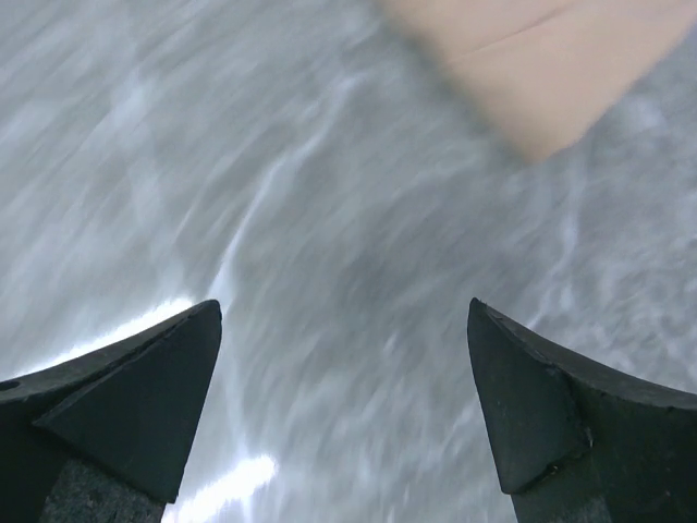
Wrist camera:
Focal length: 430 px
from the fingertips, is the tan cloth @ (485, 38) under 40cm away
1. Yes
2. No
1. Yes
